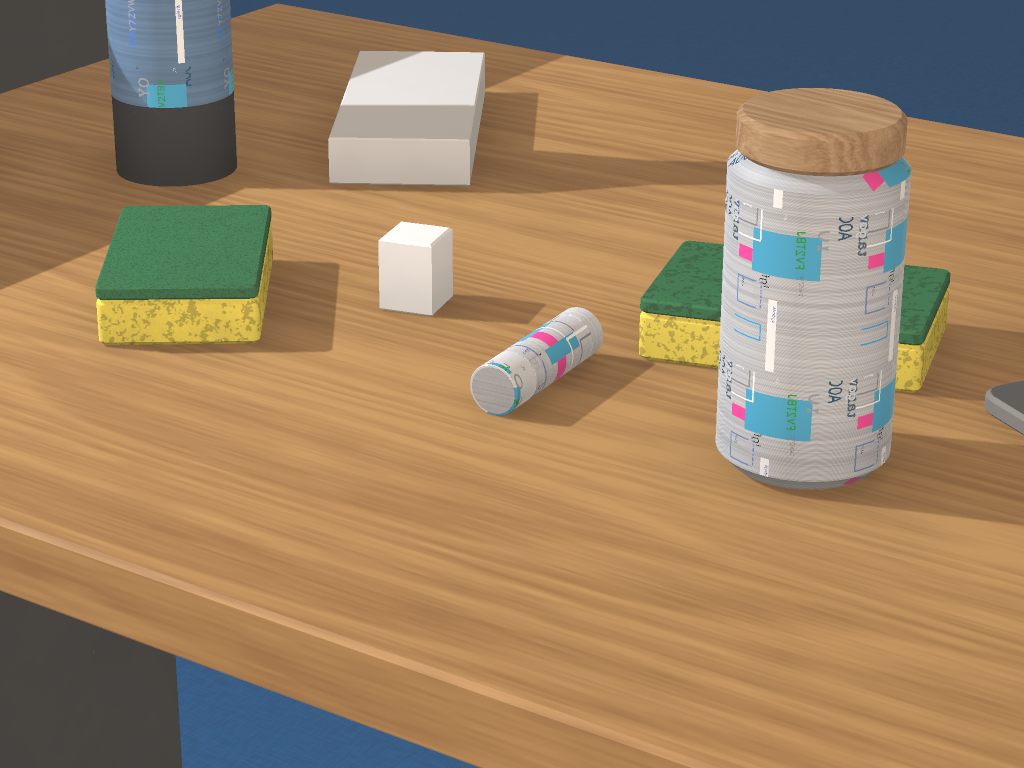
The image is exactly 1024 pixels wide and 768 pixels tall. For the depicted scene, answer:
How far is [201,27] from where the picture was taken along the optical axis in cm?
113.2

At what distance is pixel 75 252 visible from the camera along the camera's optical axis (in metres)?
1.071

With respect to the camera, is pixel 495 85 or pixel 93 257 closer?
pixel 93 257

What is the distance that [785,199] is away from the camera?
2.632 ft

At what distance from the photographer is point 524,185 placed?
3.809 ft

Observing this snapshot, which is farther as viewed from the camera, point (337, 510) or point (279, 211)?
point (279, 211)

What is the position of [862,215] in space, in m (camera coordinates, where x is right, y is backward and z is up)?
(0.119, -0.803, 0.057)

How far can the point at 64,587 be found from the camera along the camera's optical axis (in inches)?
32.10

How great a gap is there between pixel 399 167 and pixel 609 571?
41.3cm

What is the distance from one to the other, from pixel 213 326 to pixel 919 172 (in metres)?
0.400

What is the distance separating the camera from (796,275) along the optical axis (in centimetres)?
81.1

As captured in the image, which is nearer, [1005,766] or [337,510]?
[1005,766]

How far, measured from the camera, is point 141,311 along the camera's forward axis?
0.963m

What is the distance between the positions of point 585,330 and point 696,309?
45mm

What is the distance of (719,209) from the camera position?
1129mm

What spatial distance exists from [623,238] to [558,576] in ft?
1.094

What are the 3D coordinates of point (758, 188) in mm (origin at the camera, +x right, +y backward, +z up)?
(84, -807, 67)
